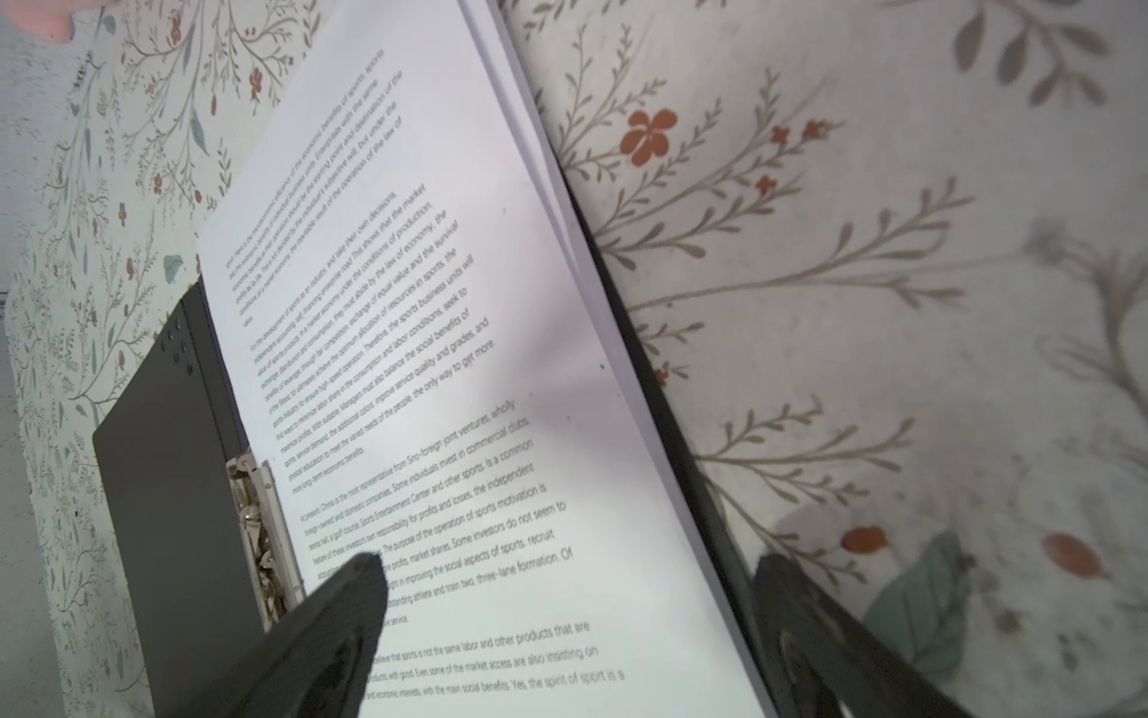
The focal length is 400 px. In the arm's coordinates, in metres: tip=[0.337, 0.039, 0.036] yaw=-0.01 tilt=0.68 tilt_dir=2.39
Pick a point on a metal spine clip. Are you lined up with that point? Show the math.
Metal spine clip: at (277, 584)
Where the gripper would land if lowered vertically: (611, 531)
Gap right in the picture ≈ -0.189 m
Gap up in the picture ≈ -0.069 m
Picture right, in the arm's axes = (cos(yaw), sin(yaw)) = (cos(-0.01), sin(-0.01)) = (1.000, -0.010)
Picture up, in the arm's axes = (-sin(yaw), cos(yaw)) = (0.010, 1.000)
Move = gap right * picture right + gap up * picture up = -0.189 * (1.000, -0.010) + (-0.069) * (0.010, 1.000) = (-0.190, -0.067) m
Goal = tip + move = (0.337, 0.039) + (-0.190, -0.067) = (0.147, -0.028) m
Length of the move = sqrt((-0.190)^2 + (-0.067)^2) = 0.201 m
Lined up (within 0.02 m)? 0.201 >= 0.02, so no
